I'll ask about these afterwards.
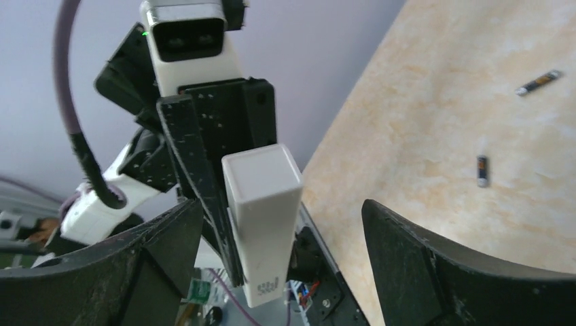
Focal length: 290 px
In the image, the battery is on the right.
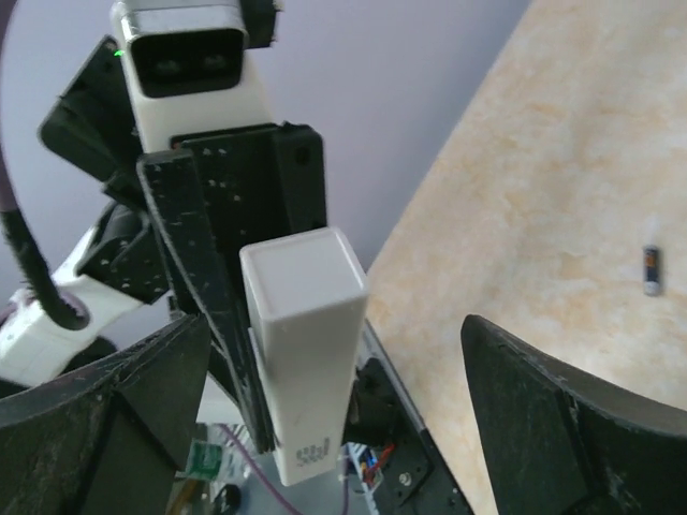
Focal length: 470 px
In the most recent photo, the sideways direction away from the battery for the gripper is left.
